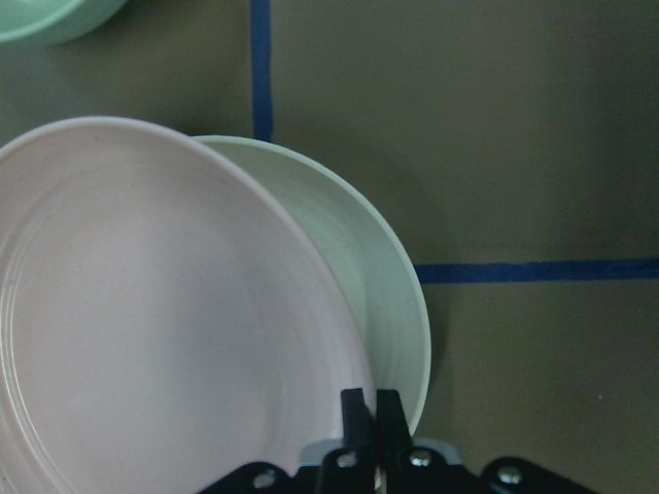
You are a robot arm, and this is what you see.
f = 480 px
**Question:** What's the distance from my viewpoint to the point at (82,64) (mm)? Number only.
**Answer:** 239

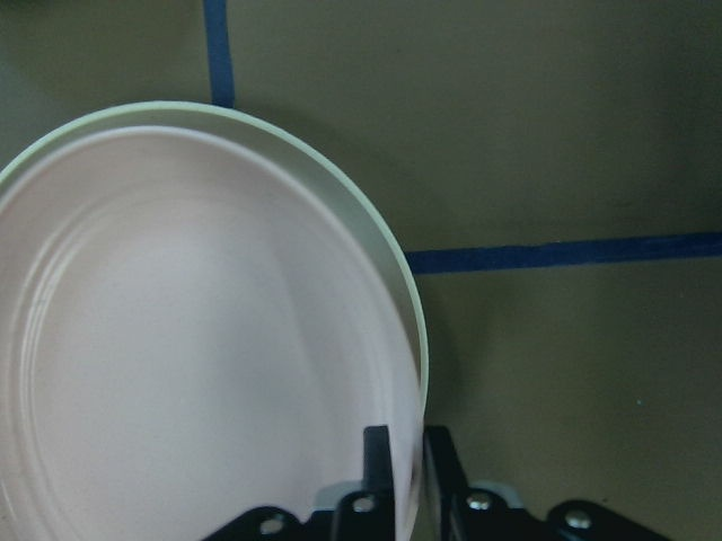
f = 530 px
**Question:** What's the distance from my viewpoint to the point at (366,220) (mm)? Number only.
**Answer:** 201

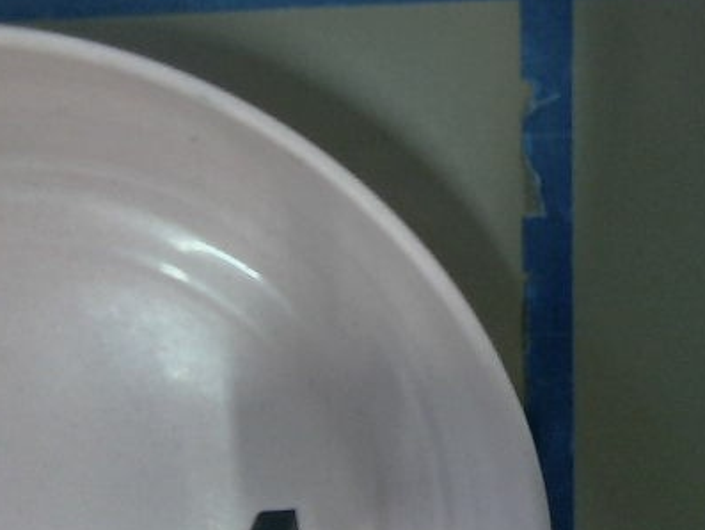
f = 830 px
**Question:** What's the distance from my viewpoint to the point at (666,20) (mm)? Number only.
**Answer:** 152

